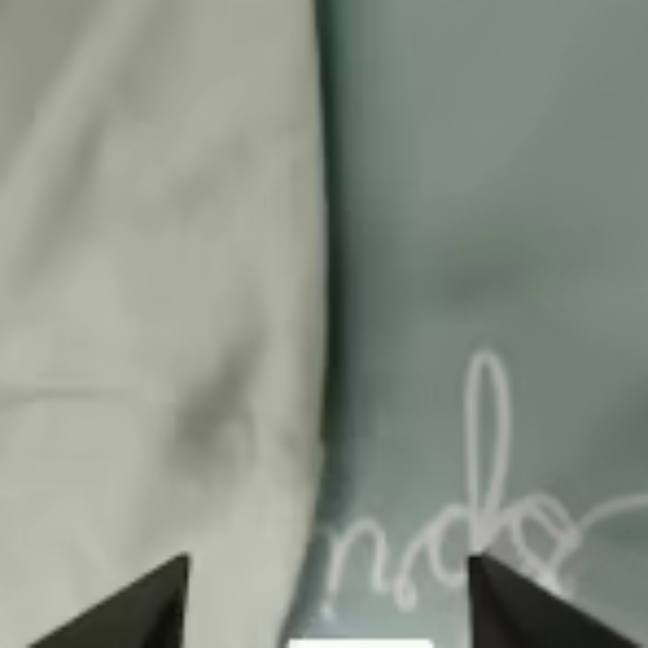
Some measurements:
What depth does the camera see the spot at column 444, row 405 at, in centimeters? 16.7
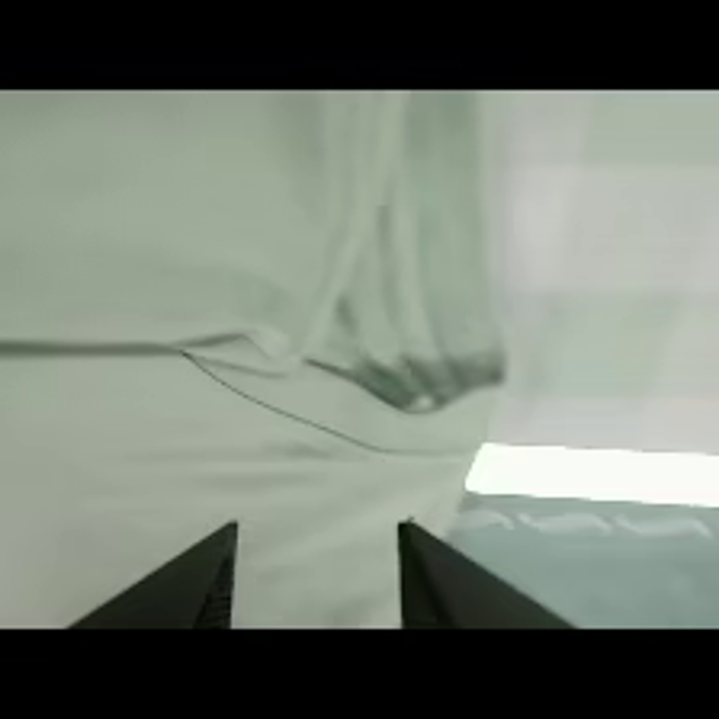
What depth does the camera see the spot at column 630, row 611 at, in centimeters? 32.3
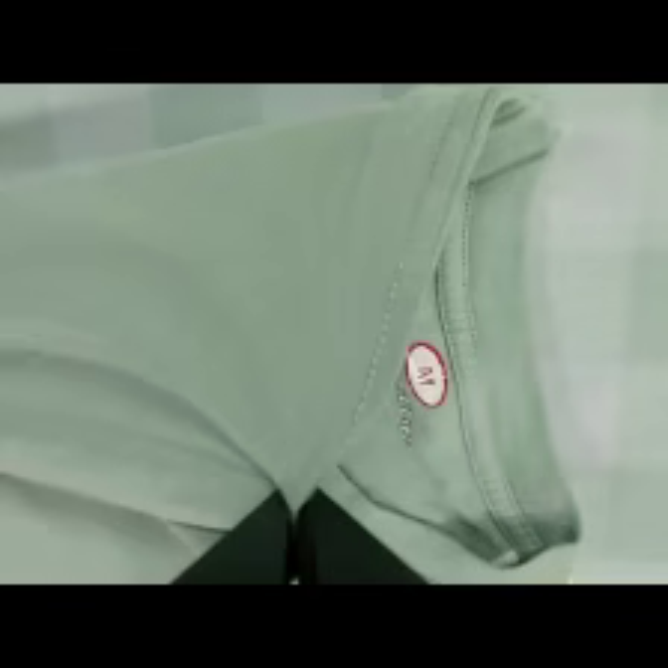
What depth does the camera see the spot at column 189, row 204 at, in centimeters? 24.1
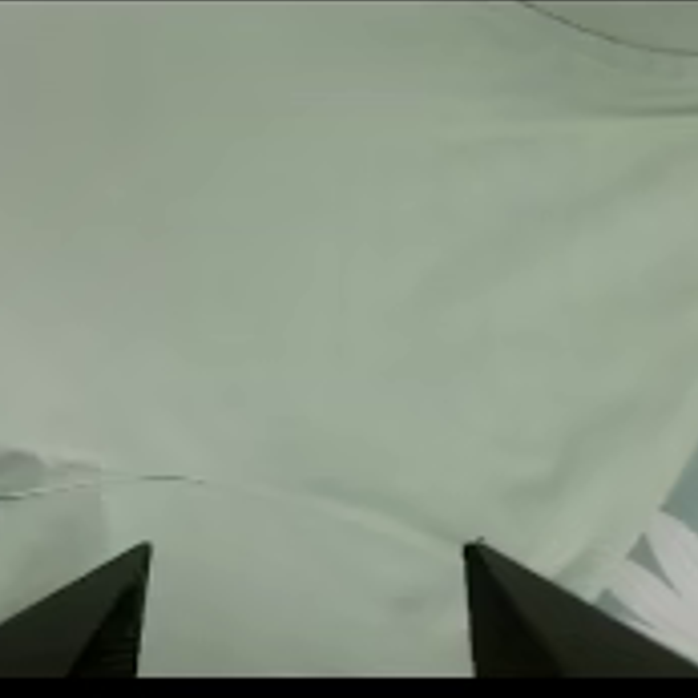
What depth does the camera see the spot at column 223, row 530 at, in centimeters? 32.3
